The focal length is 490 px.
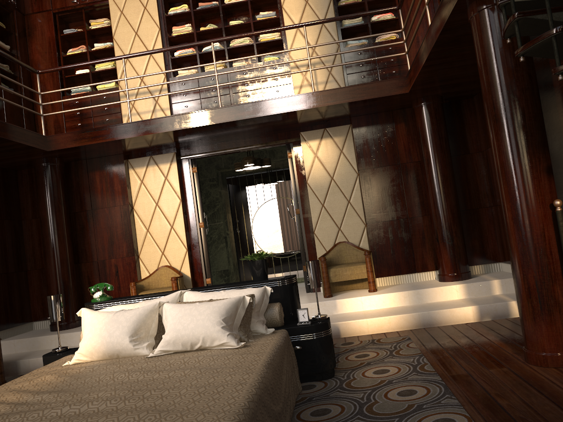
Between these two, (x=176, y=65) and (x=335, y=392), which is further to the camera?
(x=176, y=65)

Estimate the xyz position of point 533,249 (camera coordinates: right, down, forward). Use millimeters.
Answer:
(1449, 223, 2802)

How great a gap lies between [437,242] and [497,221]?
71cm

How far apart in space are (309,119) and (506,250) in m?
2.48

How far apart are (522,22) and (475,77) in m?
2.38

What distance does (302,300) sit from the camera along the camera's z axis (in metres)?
5.12

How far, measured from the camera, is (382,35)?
5.77 metres

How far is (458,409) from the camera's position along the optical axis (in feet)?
7.64

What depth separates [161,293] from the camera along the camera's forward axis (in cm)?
356

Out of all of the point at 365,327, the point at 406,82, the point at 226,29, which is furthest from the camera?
the point at 226,29

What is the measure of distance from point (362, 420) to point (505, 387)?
82 cm

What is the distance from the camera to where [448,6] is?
3130 mm

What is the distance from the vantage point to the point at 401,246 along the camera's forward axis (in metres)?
5.39

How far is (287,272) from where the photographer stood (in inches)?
296

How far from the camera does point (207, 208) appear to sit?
24.1 feet

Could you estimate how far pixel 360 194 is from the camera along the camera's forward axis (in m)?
5.55

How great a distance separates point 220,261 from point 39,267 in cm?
247

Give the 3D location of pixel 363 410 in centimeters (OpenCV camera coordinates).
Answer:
(42, 102, 249)

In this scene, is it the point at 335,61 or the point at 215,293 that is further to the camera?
the point at 335,61

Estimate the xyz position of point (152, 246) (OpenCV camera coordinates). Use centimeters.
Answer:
(-153, 43, 577)

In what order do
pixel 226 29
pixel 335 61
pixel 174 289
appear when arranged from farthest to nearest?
pixel 226 29, pixel 335 61, pixel 174 289

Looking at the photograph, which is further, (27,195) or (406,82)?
(27,195)

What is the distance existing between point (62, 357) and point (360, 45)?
4.50 metres
